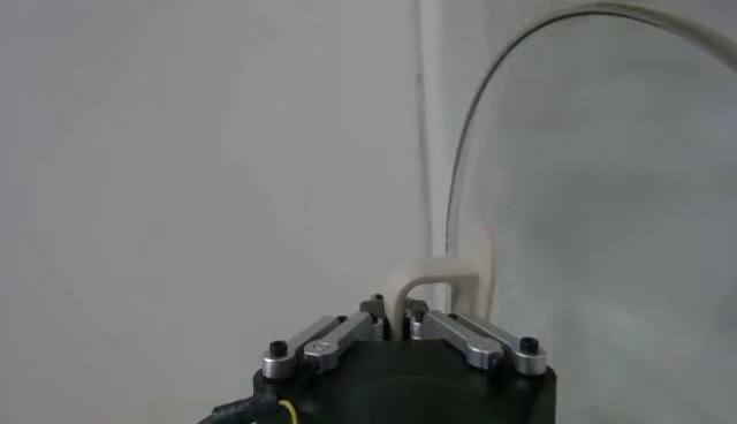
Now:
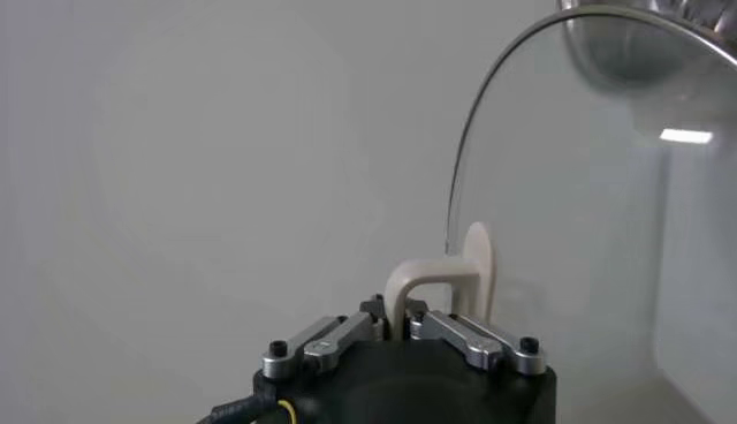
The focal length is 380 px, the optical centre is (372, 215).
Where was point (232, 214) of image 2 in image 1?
out of view
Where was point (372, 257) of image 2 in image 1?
[89, 267]
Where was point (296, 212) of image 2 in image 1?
out of view
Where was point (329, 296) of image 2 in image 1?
[35, 326]
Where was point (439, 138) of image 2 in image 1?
[154, 108]
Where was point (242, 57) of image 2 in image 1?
out of view
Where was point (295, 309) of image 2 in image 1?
out of view
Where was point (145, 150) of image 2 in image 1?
out of view
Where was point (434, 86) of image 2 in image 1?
[138, 41]
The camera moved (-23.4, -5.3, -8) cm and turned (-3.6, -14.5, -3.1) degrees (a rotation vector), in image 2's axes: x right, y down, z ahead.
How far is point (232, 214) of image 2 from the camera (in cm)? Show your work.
Match in image 1: out of view, so can't triangulate
Estimated depth ≈ 65.9 cm
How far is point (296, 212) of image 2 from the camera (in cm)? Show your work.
Match in image 1: out of view, so can't triangulate
Estimated depth ≈ 63.7 cm
